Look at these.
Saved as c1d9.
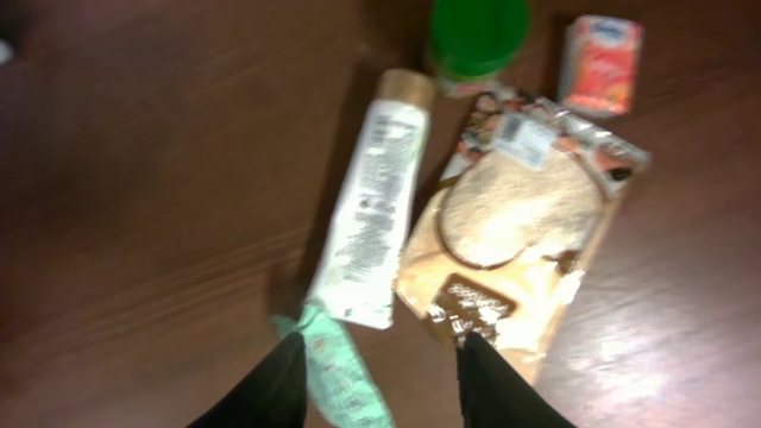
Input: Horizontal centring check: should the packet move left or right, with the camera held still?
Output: left
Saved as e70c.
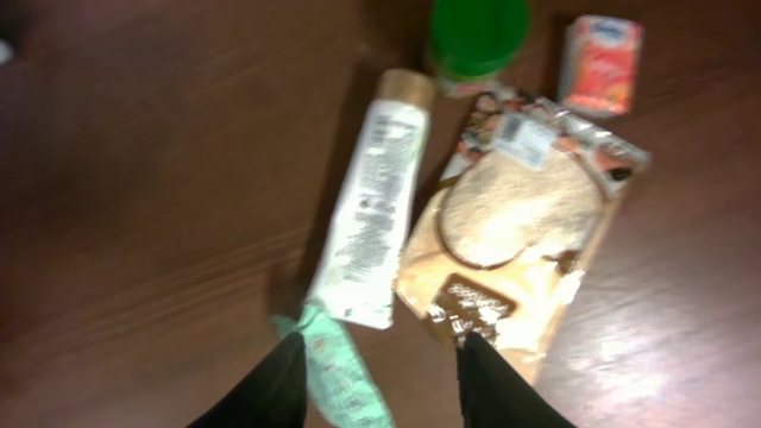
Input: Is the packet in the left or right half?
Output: right
